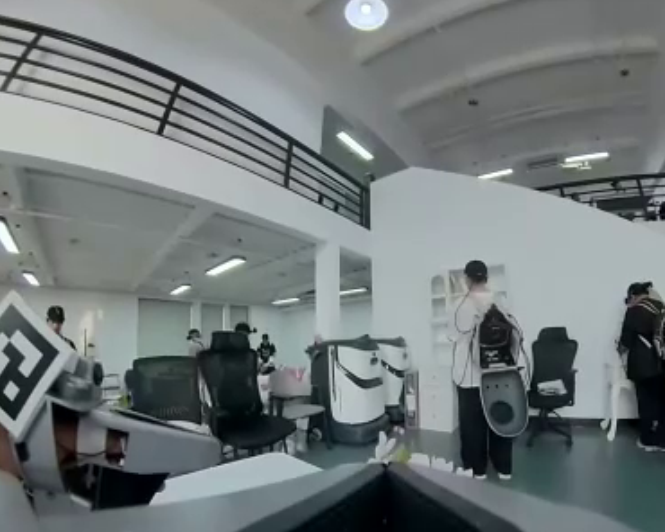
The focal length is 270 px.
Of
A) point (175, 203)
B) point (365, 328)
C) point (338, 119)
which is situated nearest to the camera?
point (175, 203)

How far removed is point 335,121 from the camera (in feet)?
15.10

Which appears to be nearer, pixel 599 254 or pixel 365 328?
pixel 599 254

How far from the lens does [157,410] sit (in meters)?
1.53

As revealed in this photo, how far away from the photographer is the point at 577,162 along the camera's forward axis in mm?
4578

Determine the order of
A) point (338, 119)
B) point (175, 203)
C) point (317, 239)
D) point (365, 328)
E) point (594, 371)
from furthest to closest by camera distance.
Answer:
point (365, 328) → point (338, 119) → point (317, 239) → point (175, 203) → point (594, 371)

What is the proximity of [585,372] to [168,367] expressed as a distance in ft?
11.82

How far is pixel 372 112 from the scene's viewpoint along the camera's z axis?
470.7cm

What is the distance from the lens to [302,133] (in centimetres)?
363.9

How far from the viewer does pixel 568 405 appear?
5.148 ft

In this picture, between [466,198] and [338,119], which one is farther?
[338,119]

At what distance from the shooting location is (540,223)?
2471 mm

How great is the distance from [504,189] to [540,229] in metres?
0.65

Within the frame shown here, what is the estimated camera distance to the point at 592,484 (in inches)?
33.57

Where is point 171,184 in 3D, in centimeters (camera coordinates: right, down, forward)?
(-128.9, -68.6, 214.2)

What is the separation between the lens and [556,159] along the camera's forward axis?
16.096 ft

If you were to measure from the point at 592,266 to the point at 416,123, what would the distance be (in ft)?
15.20

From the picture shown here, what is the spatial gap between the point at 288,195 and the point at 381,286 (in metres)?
1.63

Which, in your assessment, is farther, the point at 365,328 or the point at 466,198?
the point at 365,328

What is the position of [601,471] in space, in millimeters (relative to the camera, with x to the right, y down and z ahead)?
(1809, 1327, 930)

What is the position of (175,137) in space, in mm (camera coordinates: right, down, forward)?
(-1434, -1198, 2380)

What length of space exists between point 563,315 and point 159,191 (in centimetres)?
383.6

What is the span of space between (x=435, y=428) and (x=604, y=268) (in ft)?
8.00
